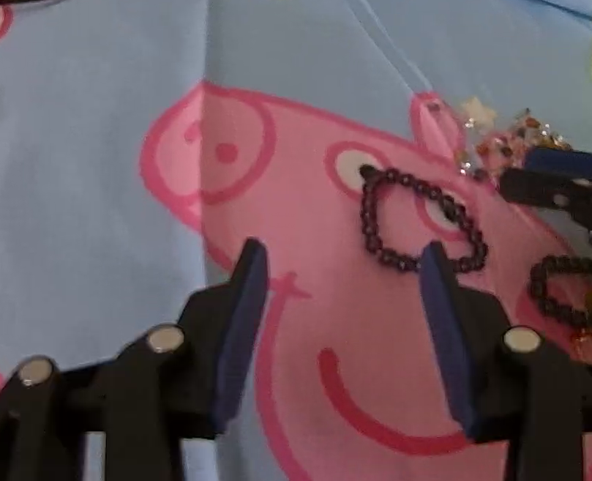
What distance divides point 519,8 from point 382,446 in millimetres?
410

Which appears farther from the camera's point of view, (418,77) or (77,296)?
(418,77)

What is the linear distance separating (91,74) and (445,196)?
0.590 feet

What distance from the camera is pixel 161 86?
19.9cm

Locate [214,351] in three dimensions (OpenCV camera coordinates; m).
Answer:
(-0.016, 0.022, 0.085)

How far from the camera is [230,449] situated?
5.31 inches

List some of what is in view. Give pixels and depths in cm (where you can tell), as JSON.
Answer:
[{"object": "dark bead bracelet", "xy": [421, 221]}, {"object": "blue cartoon-pig sheet", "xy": [102, 67], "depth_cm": 19.5}]

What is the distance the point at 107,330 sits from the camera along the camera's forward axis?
143mm

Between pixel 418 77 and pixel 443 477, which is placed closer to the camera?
pixel 443 477

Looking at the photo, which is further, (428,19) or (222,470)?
(428,19)

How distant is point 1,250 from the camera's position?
14.4cm

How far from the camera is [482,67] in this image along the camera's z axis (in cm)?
27.8

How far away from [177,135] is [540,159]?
0.18 meters

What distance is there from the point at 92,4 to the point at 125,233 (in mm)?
150

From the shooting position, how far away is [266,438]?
0.14 m

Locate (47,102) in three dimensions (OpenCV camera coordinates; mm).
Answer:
(-116, -57, 178)

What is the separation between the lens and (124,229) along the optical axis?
0.531ft

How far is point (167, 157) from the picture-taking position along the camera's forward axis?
18.1 cm
